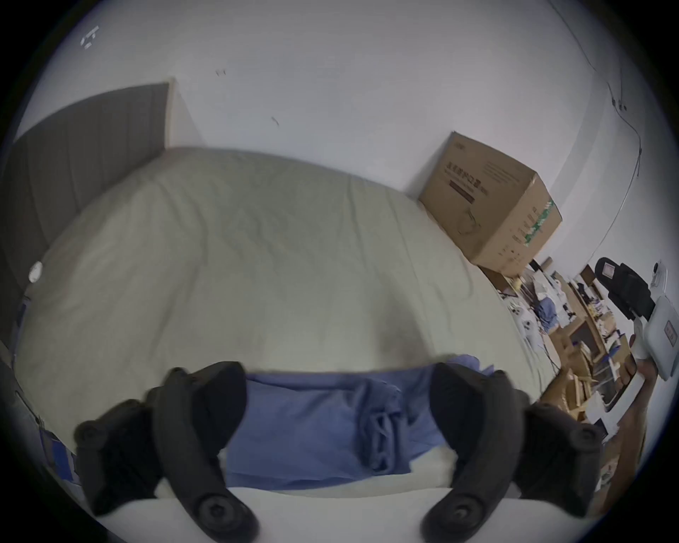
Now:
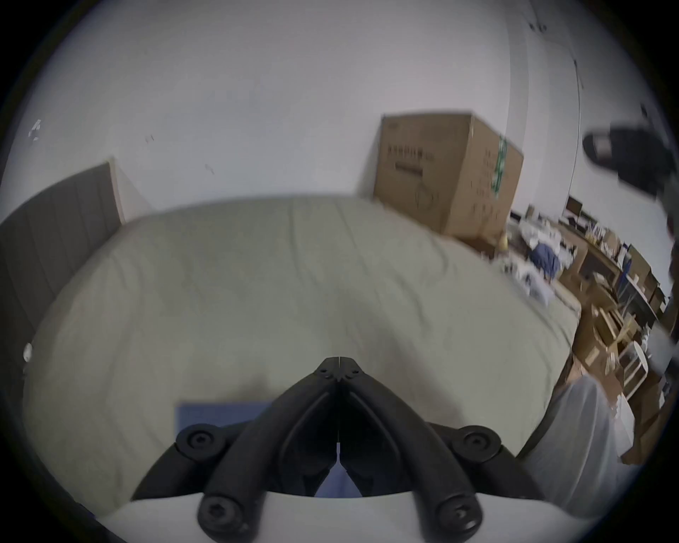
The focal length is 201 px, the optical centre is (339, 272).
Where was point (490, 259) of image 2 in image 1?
[503, 296]
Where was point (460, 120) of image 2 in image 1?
[525, 173]
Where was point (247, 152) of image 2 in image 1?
[318, 119]
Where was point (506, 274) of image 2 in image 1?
[512, 313]
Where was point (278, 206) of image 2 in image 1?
[337, 183]
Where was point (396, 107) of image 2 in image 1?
[468, 128]
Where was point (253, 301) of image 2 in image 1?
[329, 277]
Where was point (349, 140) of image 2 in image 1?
[416, 142]
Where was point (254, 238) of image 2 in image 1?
[321, 212]
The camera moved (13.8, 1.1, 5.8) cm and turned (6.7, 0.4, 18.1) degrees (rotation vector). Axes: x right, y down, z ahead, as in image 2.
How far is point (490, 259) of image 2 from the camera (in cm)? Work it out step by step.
Same point in image 1: (503, 296)
Lens distortion: too large to triangulate
Estimated depth ≈ 60.4 cm
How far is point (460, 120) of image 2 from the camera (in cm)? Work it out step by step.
Same point in image 1: (525, 173)
Lens distortion: too large to triangulate
Estimated depth ≈ 49.7 cm
